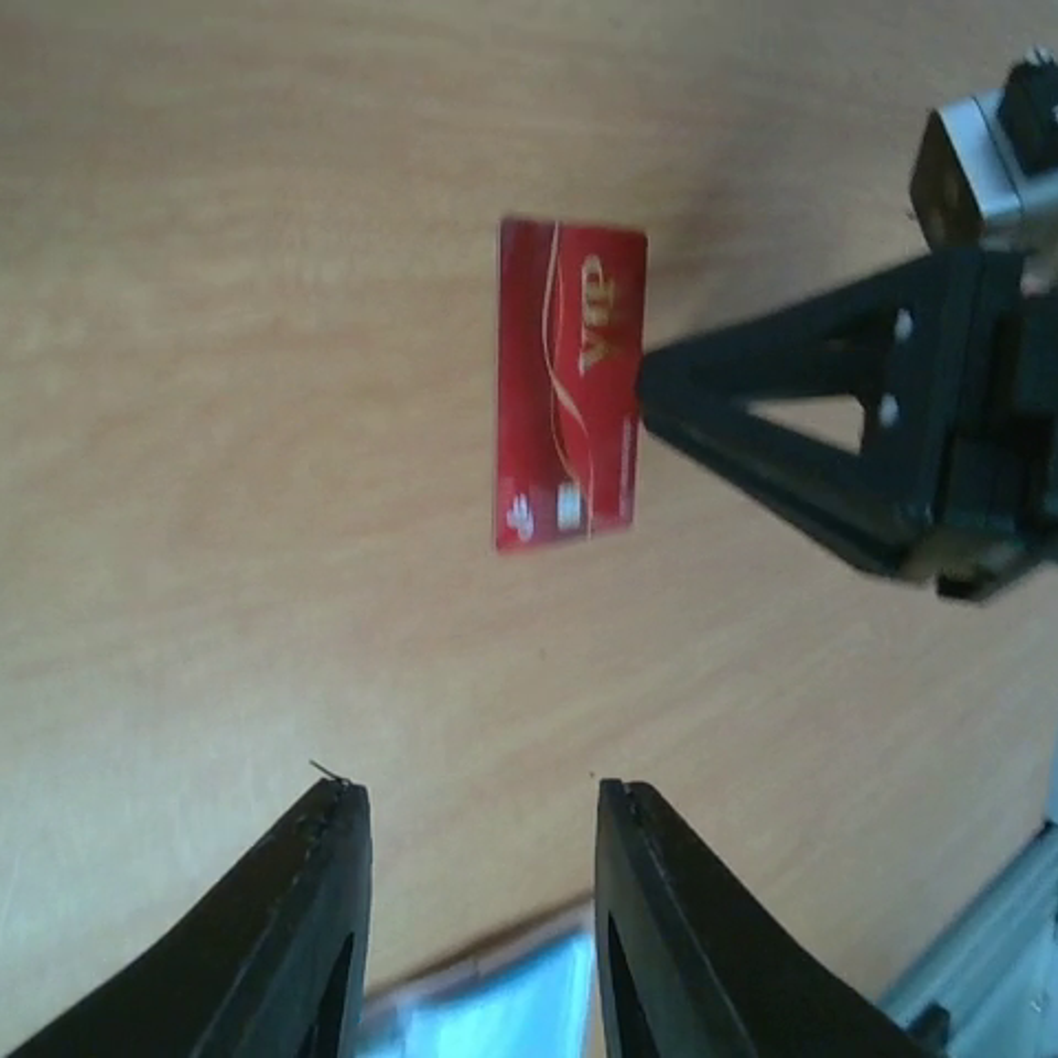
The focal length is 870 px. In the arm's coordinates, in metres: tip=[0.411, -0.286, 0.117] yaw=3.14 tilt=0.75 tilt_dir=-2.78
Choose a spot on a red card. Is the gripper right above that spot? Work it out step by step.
Red card: pixel (569, 281)
Spot straight below the gripper: (147, 608)
Error right in the picture ≈ 0.113 m
Error up in the picture ≈ 0.069 m
Picture right, in the arm's axes = (cos(yaw), sin(yaw)) = (cos(3.14), sin(3.14)) = (-1.000, 0.002)
Picture up, in the arm's axes = (-sin(yaw), cos(yaw)) = (-0.002, -1.000)
Move = error right * picture right + error up * picture up = 0.113 * (-1.000, 0.002) + 0.069 * (-0.002, -1.000) = (-0.113, -0.069) m
New position = tip + move = (0.411, -0.286) + (-0.113, -0.069) = (0.298, -0.355) m
Distance to move = sqrt((-0.113)^2 + (-0.069)^2) = 0.132 m
Lined up (within 0.02 m)? 0.132 >= 0.02, so no
